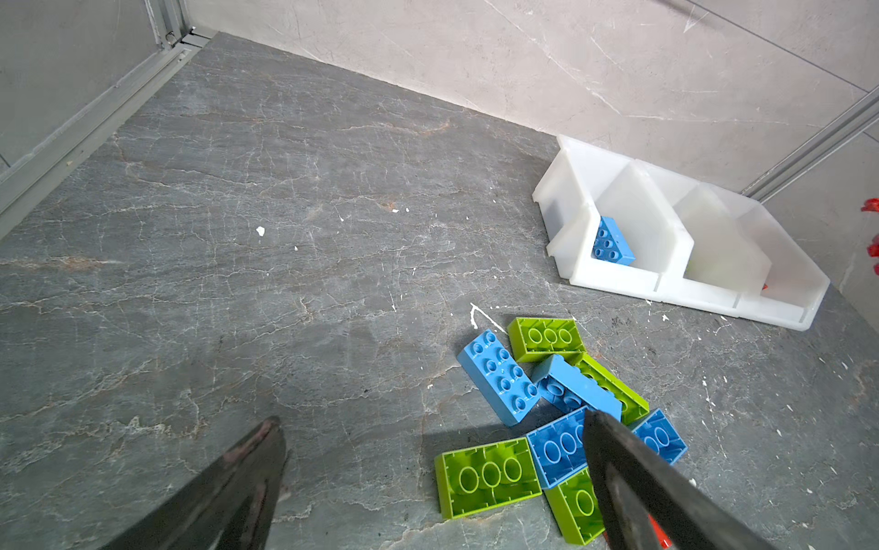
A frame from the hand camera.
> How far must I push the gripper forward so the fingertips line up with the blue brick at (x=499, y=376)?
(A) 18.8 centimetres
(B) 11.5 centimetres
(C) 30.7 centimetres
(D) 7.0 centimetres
(B)
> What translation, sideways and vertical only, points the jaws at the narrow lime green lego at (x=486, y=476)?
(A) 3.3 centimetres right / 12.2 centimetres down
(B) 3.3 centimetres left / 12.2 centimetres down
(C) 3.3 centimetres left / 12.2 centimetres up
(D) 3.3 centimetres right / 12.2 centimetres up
(A)
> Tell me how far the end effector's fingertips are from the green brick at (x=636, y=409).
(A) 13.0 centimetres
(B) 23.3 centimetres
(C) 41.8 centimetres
(B)
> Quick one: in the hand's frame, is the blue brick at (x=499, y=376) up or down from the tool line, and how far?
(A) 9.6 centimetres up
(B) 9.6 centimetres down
(B)
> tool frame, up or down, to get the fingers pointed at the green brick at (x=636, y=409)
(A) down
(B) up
(A)
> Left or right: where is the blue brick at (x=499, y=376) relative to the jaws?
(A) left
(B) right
(B)
